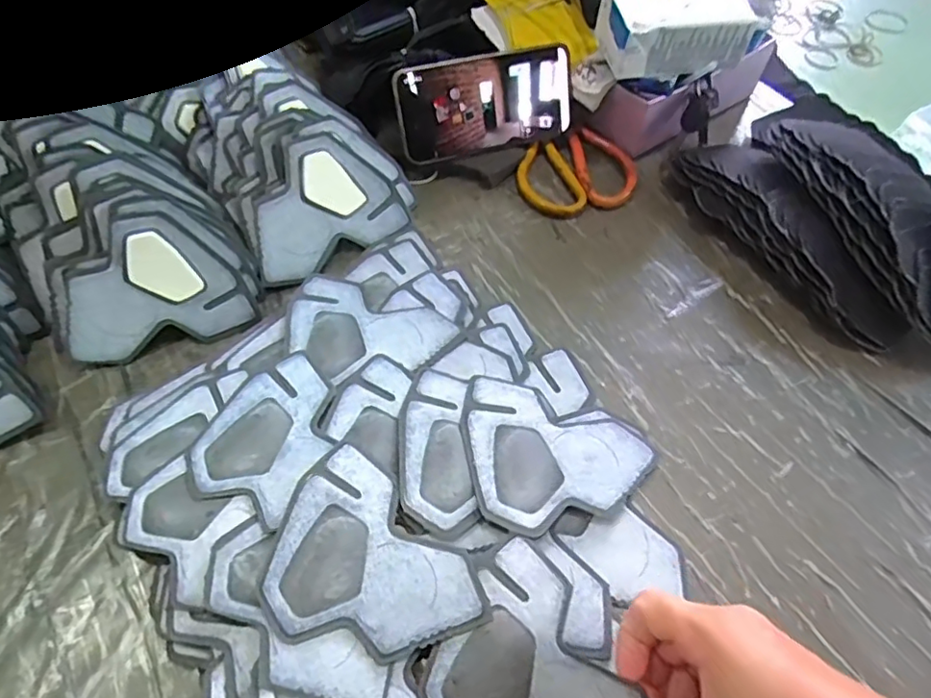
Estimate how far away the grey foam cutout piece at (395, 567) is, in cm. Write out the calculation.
Edge pixels: (328, 458), (480, 617)
True size across the view ~ 12.2 cm
Size in pixels = sqrt((480 - 328)**2 + (617 - 458)**2) = 220 px
Focal length ~ 590 px
Depth = focal length * true size / size in pixels = 590 * 12.2 / 220 = 32.7 cm
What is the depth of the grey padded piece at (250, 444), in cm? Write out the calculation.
Edge pixels: (300, 353), (203, 496)
True size across the view ~ 11.0 cm
Size in pixels = sqrt((300 - 203)**2 + (496 - 353)**2) = 173 px
Depth = focal length * true size / size in pixels = 590 * 11.0 / 173 = 37.5 cm
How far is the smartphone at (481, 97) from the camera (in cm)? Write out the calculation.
Edge pixels: (396, 117), (570, 87)
True size across the view ~ 15.2 cm
Size in pixels = sqrt((570 - 396)**2 + (117 - 87)**2) = 177 px
Depth = focal length * true size / size in pixels = 590 * 15.2 / 177 = 50.7 cm
